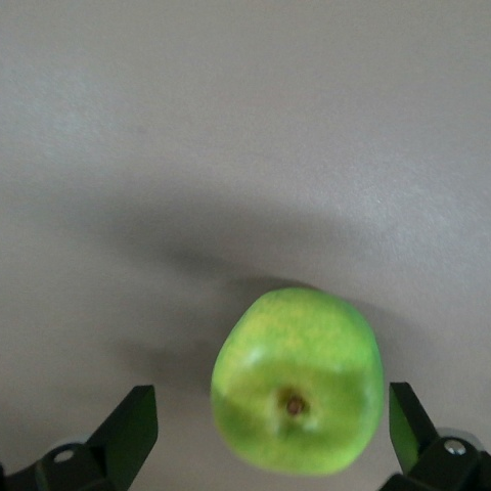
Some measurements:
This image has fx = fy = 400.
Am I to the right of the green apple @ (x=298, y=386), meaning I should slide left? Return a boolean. false
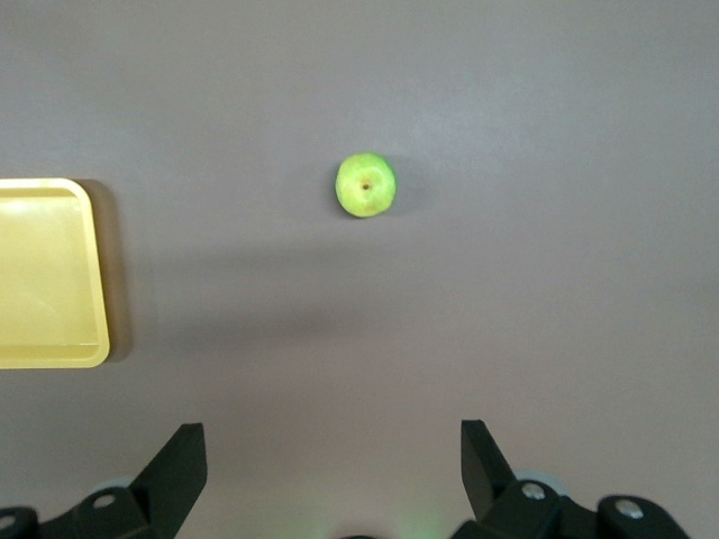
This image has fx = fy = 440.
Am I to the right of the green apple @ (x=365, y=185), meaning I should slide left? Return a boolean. false
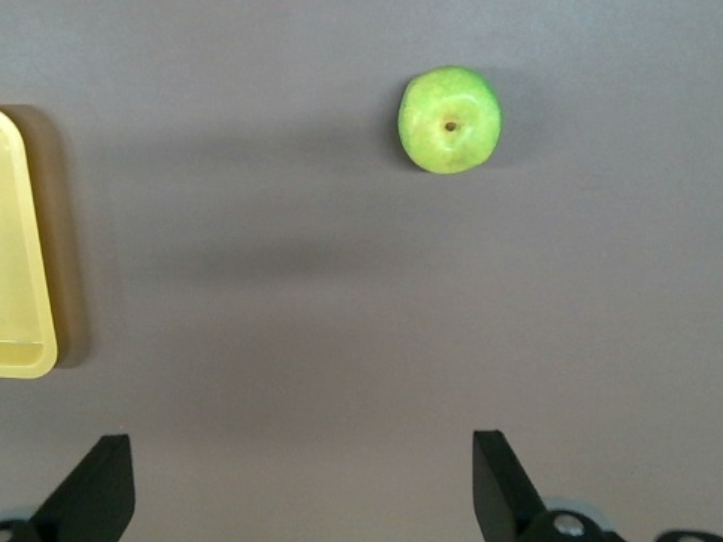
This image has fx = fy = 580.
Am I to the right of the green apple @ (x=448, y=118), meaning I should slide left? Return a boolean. false
